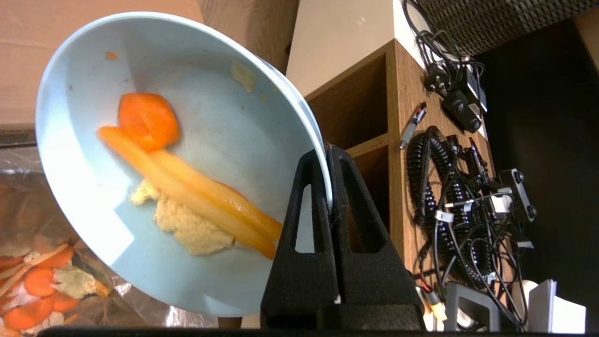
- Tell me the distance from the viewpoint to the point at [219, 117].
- 14.7 centimetres
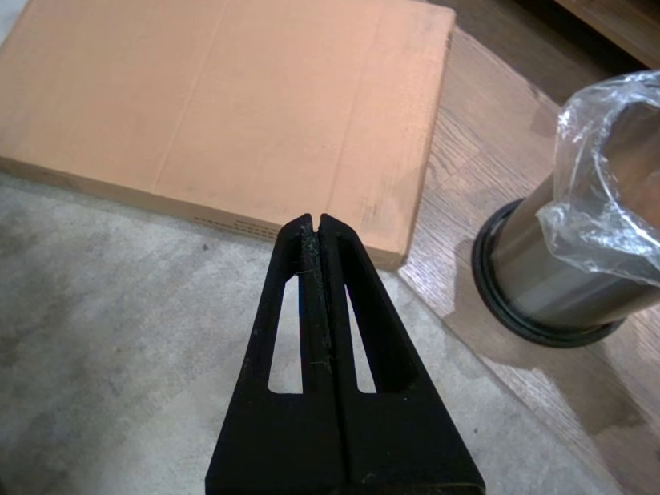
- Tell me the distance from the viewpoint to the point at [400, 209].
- 75.6 centimetres
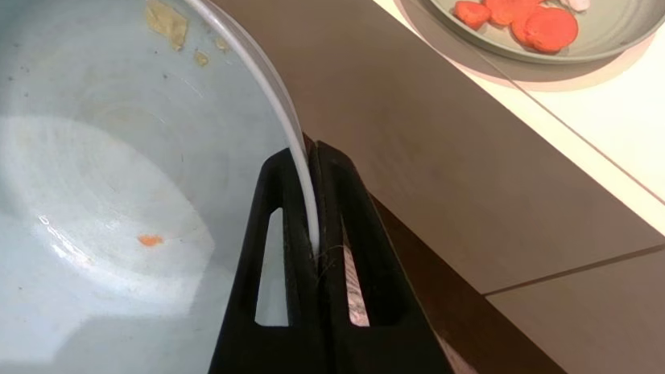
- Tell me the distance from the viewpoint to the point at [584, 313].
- 50.0 centimetres
